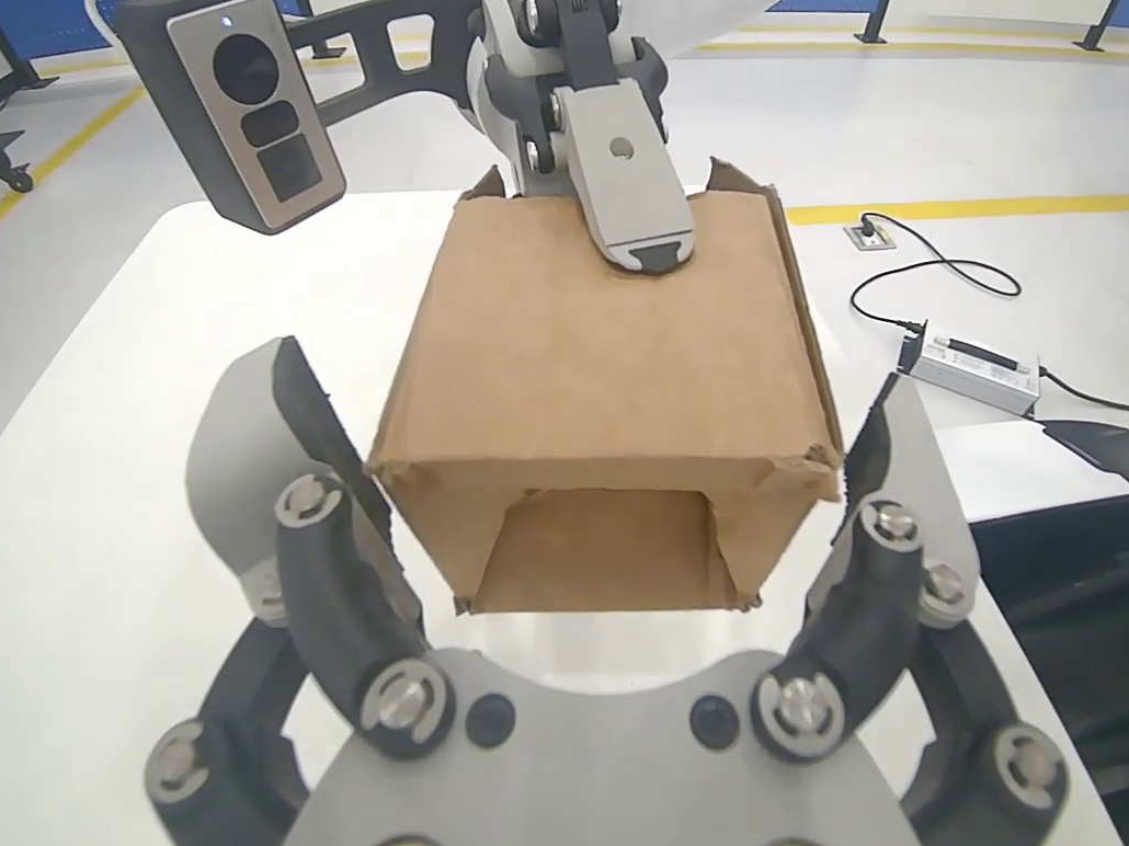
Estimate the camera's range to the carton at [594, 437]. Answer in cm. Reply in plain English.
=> I'd say 9.2 cm.
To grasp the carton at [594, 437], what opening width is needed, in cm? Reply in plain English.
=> My estimate is 8.3 cm.
